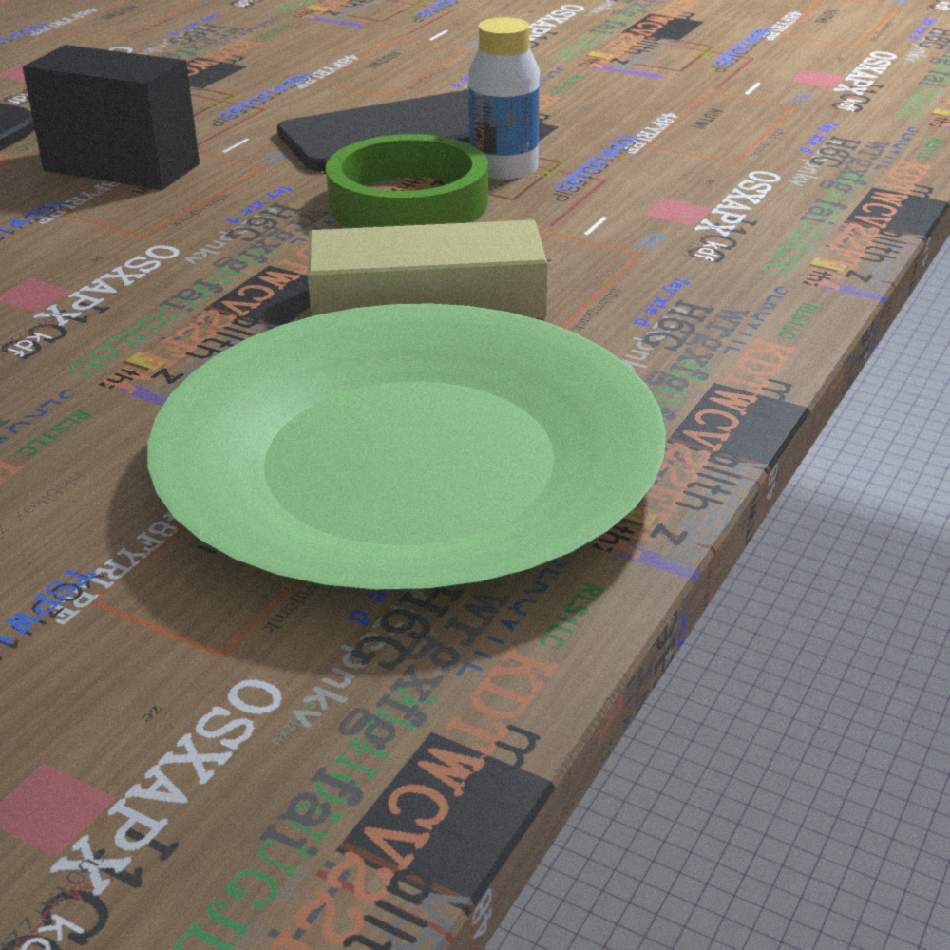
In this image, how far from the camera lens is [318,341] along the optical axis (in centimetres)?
64.7

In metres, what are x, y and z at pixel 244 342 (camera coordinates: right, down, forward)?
(-0.107, -0.061, 0.638)

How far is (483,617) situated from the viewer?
50.9 centimetres

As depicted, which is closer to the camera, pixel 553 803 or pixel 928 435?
pixel 553 803

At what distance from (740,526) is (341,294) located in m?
0.233

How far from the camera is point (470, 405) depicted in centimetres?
62.1

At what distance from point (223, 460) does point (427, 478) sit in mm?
85

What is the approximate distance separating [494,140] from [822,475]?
1.270 metres

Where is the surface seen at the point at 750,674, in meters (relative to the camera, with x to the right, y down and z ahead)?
(0.329, 0.239, 1.646)

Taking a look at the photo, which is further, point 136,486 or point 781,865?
point 781,865

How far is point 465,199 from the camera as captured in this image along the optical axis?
77.7cm

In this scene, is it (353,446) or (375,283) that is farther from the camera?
(375,283)

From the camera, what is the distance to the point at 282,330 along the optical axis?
0.647 metres

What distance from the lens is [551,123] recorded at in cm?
91.6

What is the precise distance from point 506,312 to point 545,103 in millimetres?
339

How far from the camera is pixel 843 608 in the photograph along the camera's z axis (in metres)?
1.743

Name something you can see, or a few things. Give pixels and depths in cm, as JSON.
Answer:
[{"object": "bottle", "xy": [504, 99], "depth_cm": 81.1}]

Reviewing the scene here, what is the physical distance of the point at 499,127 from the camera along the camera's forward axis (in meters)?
0.821
